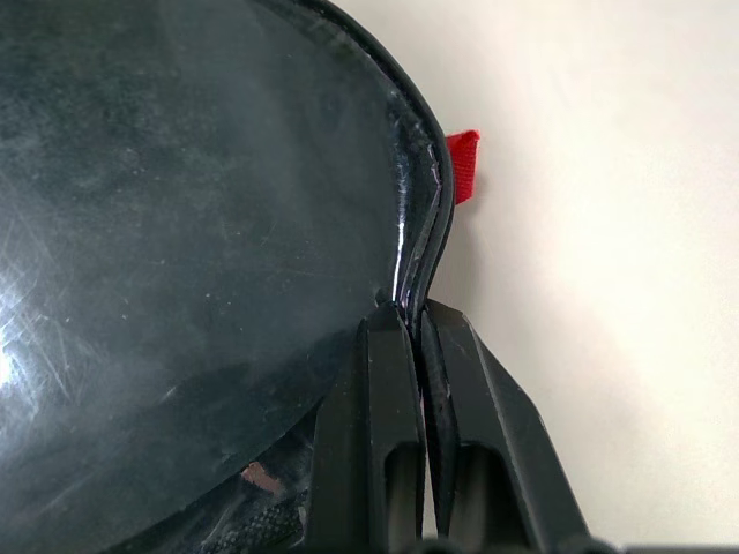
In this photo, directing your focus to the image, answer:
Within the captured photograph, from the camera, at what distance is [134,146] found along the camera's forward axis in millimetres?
118

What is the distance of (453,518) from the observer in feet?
0.225

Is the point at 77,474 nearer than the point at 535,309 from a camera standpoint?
Yes

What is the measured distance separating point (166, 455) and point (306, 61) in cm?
10.4

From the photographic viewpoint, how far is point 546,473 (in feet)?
0.196

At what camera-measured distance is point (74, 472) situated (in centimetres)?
9.2

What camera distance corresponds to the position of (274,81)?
123 millimetres

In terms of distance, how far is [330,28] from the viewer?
0.124 m

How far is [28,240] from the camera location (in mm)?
106

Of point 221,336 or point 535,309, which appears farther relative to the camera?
point 535,309

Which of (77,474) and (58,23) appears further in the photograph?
(58,23)

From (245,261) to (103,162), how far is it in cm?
4.6

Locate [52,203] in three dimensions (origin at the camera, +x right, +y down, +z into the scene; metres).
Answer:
(-0.075, -0.018, 0.109)

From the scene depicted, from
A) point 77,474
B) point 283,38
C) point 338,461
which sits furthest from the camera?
point 283,38

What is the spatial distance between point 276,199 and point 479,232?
2.67 inches

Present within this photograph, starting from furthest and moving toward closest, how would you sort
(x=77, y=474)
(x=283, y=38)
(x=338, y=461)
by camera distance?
(x=283, y=38)
(x=77, y=474)
(x=338, y=461)

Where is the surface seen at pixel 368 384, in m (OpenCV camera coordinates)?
(0.001, 0.017, 0.070)

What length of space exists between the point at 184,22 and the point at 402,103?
0.231 ft

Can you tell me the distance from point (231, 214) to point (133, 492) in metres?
0.065

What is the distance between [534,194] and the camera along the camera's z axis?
156 millimetres

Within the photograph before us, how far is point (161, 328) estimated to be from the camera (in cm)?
10.4

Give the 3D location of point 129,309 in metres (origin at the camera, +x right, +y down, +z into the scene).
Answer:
(-0.054, 0.008, 0.104)

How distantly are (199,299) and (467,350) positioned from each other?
64 millimetres
